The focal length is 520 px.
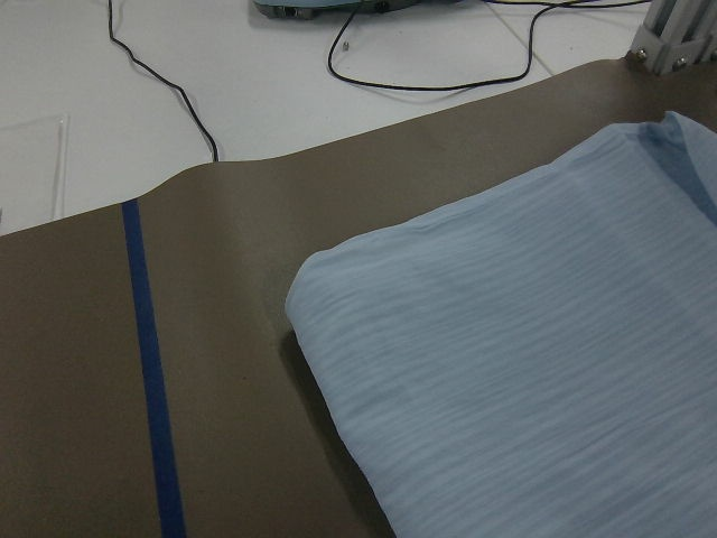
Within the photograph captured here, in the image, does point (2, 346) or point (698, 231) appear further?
point (698, 231)

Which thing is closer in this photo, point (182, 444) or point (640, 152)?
point (182, 444)

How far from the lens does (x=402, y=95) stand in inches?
21.19

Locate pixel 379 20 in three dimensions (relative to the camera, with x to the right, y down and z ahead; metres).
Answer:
(0.024, -0.295, 0.612)

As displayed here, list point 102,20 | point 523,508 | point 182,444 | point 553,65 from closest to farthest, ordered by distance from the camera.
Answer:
point 523,508
point 182,444
point 553,65
point 102,20

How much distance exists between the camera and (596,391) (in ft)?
0.819

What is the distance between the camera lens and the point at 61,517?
0.758 ft

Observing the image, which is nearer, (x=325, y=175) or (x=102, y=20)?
(x=325, y=175)

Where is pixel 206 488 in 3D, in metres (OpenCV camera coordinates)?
(-0.069, 0.097, 0.234)

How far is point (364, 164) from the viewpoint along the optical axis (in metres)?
0.342

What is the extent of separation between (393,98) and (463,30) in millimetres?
138

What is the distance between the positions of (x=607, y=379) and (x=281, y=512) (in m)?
0.165

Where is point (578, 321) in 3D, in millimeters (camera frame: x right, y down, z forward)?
(114, 25, 271)

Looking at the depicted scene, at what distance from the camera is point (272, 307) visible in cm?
28.6

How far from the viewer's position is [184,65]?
585mm

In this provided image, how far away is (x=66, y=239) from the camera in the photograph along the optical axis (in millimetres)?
319

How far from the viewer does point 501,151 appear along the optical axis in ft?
1.126

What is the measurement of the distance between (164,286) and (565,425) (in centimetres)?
22.2

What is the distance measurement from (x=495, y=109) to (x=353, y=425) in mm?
242

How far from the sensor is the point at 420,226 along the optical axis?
30.0 cm

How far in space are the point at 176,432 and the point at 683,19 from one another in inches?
15.43

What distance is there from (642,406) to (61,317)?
0.997 ft

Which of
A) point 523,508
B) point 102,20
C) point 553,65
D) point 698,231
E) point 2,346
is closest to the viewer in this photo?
point 523,508
